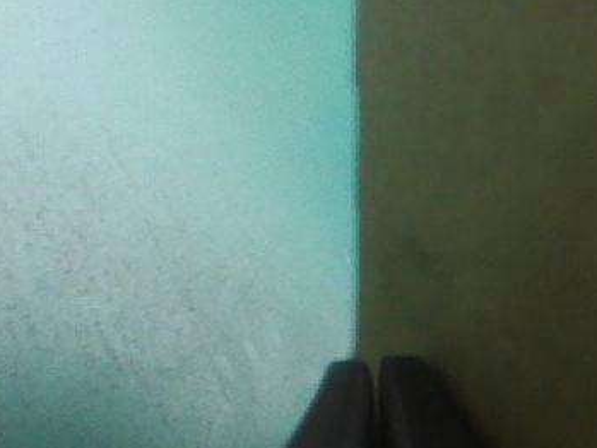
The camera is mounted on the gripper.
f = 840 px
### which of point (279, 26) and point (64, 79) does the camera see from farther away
point (279, 26)

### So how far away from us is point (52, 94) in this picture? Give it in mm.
456

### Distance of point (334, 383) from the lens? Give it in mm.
107

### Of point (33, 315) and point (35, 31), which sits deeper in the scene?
point (35, 31)

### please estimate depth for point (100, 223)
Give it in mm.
434

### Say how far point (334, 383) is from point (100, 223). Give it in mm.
343

